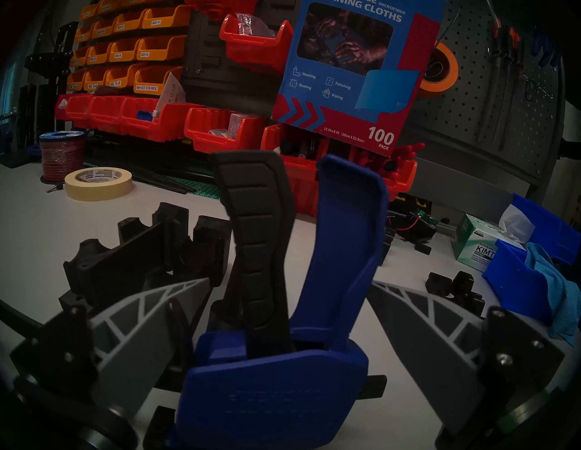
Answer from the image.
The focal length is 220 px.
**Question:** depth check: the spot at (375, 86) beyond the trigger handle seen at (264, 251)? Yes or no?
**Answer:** Yes

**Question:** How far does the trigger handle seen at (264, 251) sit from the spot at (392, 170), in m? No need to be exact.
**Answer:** approx 0.30m

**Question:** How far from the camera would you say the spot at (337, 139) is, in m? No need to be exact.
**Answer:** Maybe 0.31m.

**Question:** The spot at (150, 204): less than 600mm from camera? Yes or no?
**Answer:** Yes

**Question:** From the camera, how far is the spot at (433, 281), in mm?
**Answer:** Estimated at 283mm.

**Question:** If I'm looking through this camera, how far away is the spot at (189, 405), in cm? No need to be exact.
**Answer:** Estimated at 7cm.

